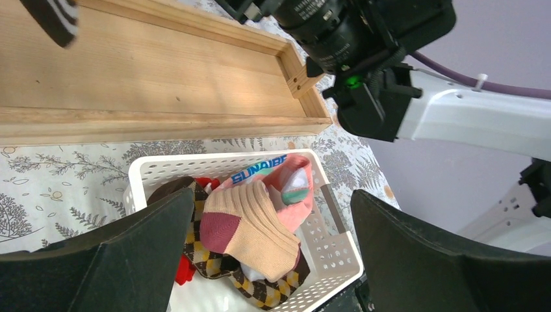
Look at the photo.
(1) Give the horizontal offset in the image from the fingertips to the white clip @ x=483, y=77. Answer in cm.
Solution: 20.4 cm to the right
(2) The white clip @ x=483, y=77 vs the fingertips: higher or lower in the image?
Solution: higher
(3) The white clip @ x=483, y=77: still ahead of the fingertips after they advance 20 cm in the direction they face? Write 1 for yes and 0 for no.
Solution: 0
